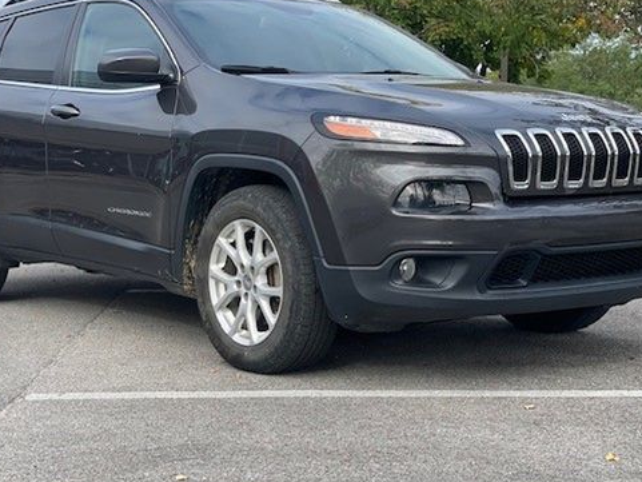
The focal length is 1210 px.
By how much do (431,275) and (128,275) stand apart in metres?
1.80

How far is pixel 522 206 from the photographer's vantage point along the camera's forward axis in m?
4.82

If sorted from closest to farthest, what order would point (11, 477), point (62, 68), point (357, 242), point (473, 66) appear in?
point (11, 477)
point (357, 242)
point (62, 68)
point (473, 66)

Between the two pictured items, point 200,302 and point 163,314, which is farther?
point 163,314

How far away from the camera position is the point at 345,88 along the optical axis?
5107 millimetres

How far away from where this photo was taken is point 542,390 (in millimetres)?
5012

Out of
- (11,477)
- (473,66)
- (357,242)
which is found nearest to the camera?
(11,477)

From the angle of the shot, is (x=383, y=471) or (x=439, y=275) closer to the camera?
(x=383, y=471)

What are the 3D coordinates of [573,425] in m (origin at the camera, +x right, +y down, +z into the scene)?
(0.92, 0.67, 4.45)

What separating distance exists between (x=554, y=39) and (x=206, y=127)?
20367mm

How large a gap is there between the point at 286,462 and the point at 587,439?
1074mm

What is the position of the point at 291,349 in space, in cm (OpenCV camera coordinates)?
(-12, 45, 509)

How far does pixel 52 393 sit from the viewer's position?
4.99 m

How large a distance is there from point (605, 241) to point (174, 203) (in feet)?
6.34

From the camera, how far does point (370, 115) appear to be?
4.84 metres

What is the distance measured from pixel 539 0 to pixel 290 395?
689 inches

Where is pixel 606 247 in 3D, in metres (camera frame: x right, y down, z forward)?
(1.19, 0.03, 5.06)

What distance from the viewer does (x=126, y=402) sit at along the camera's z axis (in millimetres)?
4828

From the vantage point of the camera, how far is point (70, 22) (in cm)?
660

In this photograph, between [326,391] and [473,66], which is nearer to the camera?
[326,391]

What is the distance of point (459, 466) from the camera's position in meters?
3.96

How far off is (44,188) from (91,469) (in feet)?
9.08

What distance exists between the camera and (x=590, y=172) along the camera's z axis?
4.99m
